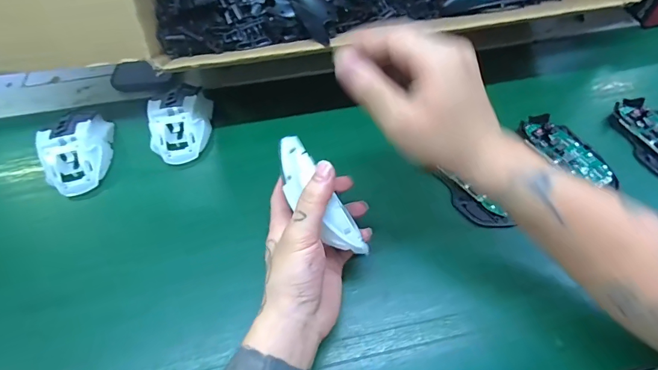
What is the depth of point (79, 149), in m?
0.398
